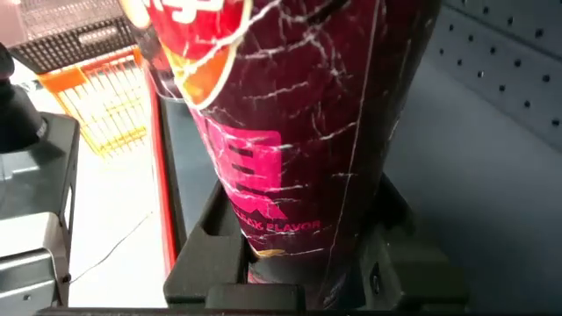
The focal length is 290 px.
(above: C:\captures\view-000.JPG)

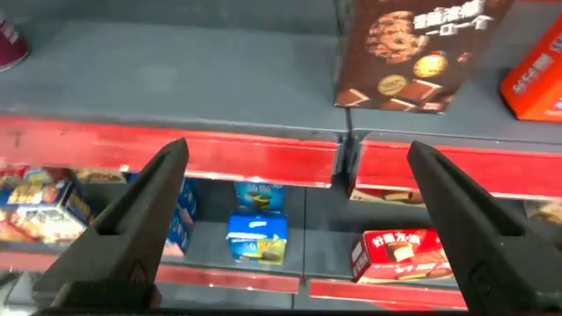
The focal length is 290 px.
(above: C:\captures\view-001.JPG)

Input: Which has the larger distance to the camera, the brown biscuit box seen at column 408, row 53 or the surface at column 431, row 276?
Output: The surface at column 431, row 276.
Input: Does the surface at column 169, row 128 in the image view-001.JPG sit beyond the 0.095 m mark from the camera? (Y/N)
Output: Y.
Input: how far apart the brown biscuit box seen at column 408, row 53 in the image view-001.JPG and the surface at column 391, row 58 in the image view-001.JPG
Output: 0.011 m.
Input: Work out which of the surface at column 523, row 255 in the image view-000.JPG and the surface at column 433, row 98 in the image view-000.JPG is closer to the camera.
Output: The surface at column 523, row 255 in the image view-000.JPG.
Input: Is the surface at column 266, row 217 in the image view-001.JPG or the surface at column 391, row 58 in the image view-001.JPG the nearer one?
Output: The surface at column 391, row 58 in the image view-001.JPG.
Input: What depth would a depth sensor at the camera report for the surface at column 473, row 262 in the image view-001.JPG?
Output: 0.081 m.
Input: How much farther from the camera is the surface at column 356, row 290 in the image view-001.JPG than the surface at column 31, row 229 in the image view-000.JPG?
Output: 0.180 m.
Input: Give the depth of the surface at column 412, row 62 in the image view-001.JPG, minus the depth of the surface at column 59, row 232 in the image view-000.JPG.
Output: -0.153 m.
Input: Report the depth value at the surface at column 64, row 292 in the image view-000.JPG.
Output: 0.327 m.
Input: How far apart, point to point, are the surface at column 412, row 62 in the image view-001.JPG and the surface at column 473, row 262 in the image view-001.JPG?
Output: 0.153 m.
